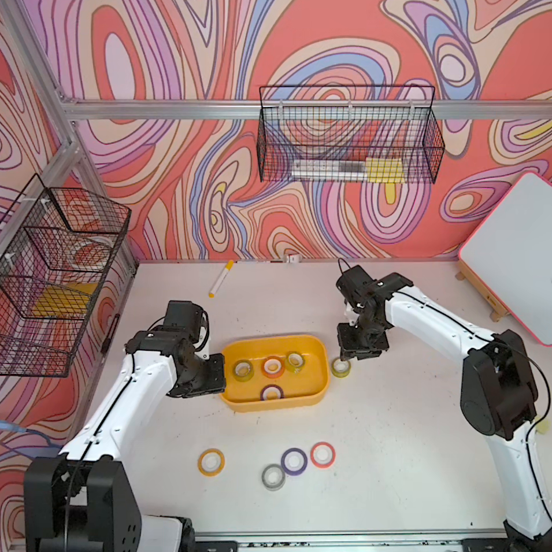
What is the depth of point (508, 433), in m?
0.581
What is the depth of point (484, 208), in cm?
113.7
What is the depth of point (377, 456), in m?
0.878
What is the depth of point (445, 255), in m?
1.256
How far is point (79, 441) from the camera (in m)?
0.451
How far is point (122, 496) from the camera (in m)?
0.428
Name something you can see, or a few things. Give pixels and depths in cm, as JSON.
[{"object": "orange tape roll", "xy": [211, 462], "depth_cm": 86.8}, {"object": "yellow block in basket", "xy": [58, 301], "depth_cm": 73.0}, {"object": "grey clear tape roll", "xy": [273, 476], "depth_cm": 84.5}]
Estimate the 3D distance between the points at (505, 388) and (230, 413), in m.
0.578
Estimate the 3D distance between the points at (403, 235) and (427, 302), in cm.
57.4
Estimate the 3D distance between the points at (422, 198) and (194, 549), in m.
0.935
